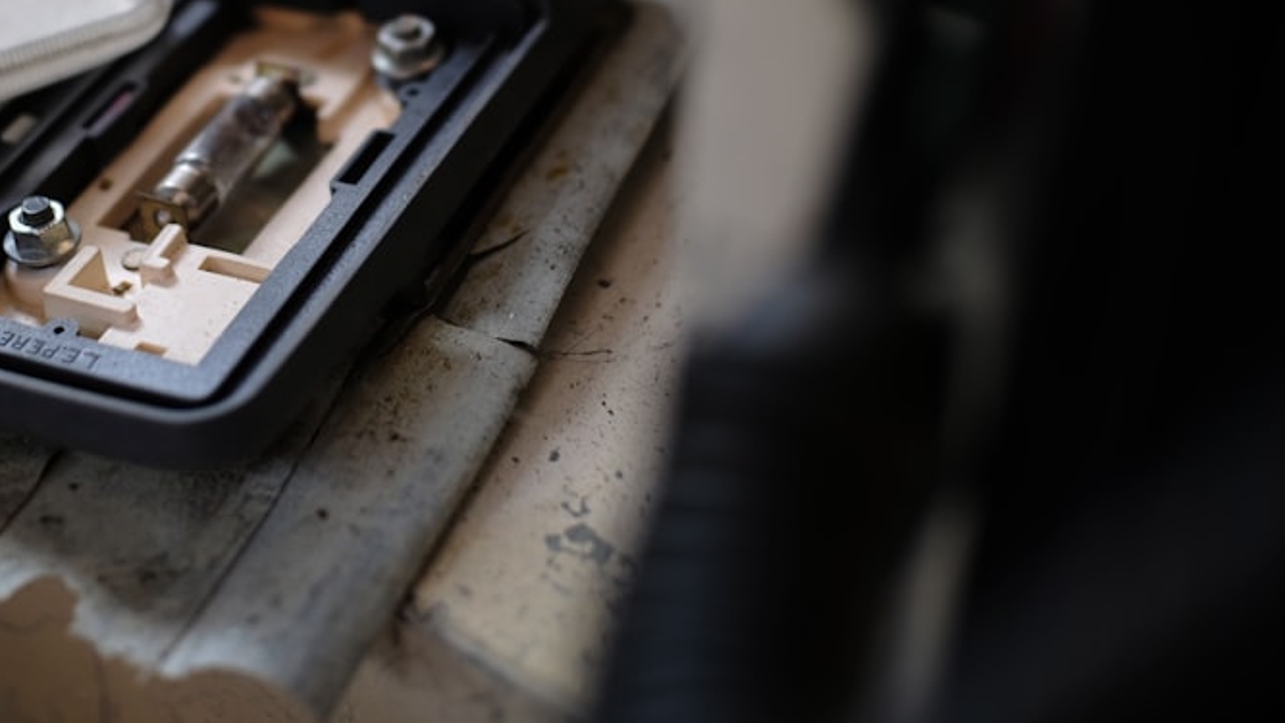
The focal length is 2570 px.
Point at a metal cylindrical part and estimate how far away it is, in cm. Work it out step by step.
Pixel: (222, 153)
Edge pixels: (149, 232), (293, 78)
Size in pixels = sqrt((293 - 149)**2 + (232 - 78)**2) = 211 px
Real size ~ 3.3 cm
Depth = focal length * real size / size in pixels = 2570 * 3.3 / 211 = 40.2 cm
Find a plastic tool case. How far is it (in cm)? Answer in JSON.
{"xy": [236, 170], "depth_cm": 39.9}
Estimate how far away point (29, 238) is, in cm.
38.0
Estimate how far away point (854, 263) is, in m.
0.270
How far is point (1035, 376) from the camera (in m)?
0.270
